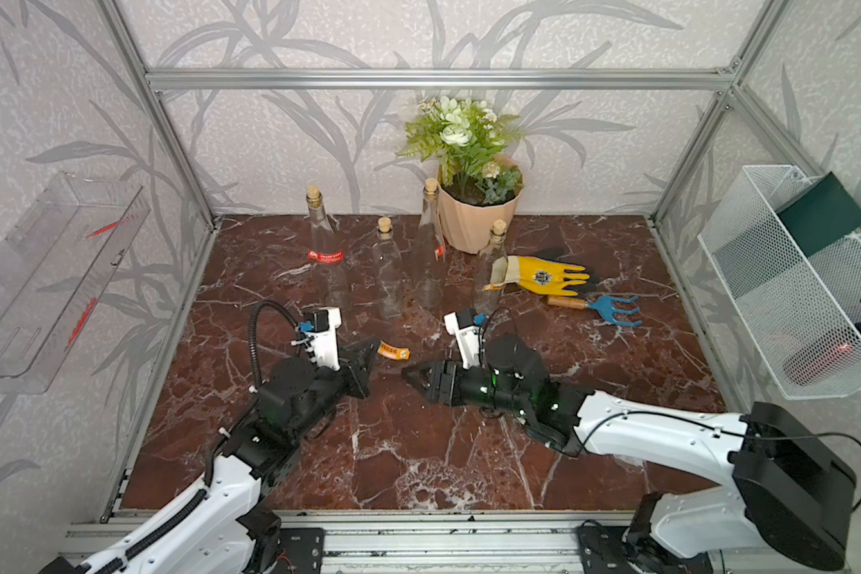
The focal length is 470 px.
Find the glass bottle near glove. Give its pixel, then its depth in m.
(492, 262), 1.075 m
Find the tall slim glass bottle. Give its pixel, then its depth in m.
(430, 261), 1.011 m
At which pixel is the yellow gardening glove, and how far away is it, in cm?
(532, 274), 109.4 cm
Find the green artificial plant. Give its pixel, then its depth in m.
(466, 139), 0.958 m
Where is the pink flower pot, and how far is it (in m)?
(466, 227), 1.065 m
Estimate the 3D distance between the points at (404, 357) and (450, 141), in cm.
43.9
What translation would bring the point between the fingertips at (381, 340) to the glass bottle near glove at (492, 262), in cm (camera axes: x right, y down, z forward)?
23.2, -12.7, 29.3
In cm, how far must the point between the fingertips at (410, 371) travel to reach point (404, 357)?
3.3
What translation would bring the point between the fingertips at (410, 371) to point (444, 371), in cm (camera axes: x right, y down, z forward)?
5.1, -1.8, -7.3
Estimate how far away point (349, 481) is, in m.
0.82
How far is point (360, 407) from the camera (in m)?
0.91
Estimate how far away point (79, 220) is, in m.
0.81
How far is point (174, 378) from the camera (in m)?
0.95
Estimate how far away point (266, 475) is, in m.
0.58
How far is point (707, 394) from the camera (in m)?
0.93
